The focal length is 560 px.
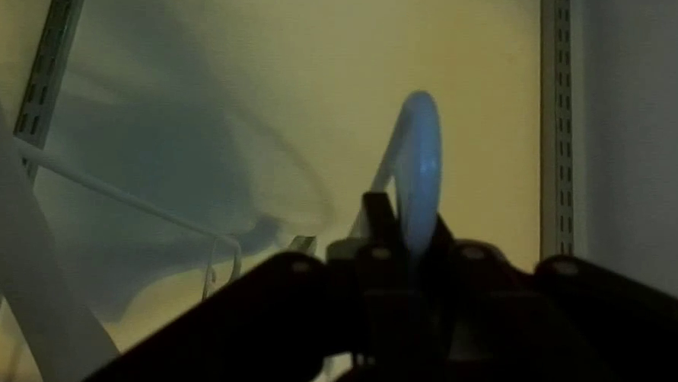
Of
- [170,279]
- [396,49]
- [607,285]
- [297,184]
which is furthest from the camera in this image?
[396,49]

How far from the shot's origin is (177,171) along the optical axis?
0.586m

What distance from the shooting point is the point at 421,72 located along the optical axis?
27.85 inches

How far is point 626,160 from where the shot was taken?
0.689 meters

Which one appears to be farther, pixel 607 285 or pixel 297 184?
pixel 297 184

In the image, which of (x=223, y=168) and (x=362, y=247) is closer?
(x=362, y=247)

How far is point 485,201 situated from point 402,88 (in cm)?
17.1

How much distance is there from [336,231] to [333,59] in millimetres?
207

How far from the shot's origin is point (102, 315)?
53.6cm

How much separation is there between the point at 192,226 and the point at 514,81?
0.457m

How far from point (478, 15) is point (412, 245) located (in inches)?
26.60

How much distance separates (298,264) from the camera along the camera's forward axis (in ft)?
0.390

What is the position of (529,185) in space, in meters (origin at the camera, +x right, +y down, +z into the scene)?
(0.236, -0.007, 0.723)

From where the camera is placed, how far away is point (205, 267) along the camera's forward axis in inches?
22.83

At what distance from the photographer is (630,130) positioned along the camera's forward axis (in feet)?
2.254

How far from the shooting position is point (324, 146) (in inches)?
25.53

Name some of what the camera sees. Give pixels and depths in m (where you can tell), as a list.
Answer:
- thin white rod [119, 195]: 0.558 m
- thin white plastic clothes hanger [425, 157]
- slotted grey metal post [556, 78]: 0.748 m

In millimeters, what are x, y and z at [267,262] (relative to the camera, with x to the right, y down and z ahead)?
(-16, 16, 121)
